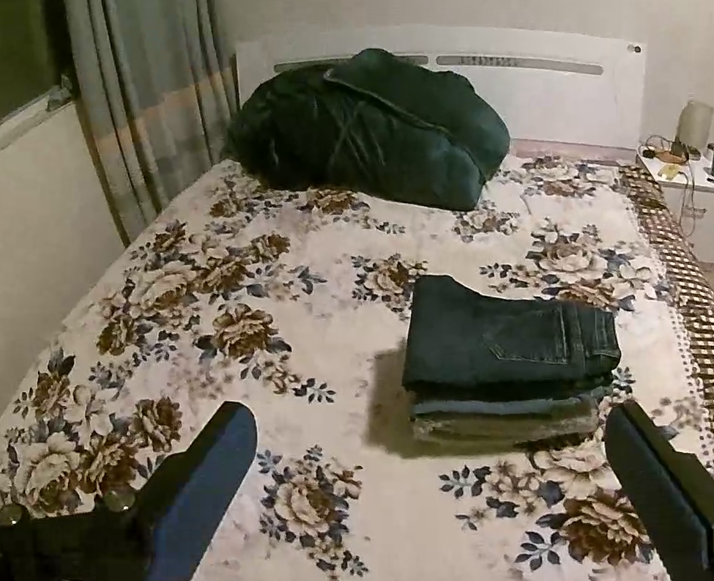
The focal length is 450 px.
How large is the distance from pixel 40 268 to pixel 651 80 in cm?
246.2

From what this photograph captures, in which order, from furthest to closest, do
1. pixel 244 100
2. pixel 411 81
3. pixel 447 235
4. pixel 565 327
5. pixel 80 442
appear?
pixel 244 100, pixel 411 81, pixel 447 235, pixel 80 442, pixel 565 327

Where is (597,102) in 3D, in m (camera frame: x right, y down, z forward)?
(0.954, -0.767, 1.510)

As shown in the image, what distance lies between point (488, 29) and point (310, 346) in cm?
139.8

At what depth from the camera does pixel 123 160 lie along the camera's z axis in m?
1.44

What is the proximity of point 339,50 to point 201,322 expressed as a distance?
1304 mm

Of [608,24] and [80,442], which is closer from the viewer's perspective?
[80,442]

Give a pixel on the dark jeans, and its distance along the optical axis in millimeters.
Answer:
(509, 338), 647 millimeters

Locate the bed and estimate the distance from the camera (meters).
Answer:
[247,292], 1.084 meters

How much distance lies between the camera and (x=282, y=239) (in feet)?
4.09

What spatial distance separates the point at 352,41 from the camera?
5.460 ft

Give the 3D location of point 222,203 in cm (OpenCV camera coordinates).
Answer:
(-45.8, -28.7, 144.7)

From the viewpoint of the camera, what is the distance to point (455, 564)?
1.836ft

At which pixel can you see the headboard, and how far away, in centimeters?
[542,72], 151.2 centimeters

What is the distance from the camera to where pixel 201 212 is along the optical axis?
1.42 m

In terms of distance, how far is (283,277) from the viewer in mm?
1117

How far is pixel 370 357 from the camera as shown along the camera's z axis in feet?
2.92

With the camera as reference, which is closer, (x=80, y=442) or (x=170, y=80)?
(x=80, y=442)

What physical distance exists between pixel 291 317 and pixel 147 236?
0.69 meters

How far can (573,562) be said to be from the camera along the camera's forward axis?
1.700 ft
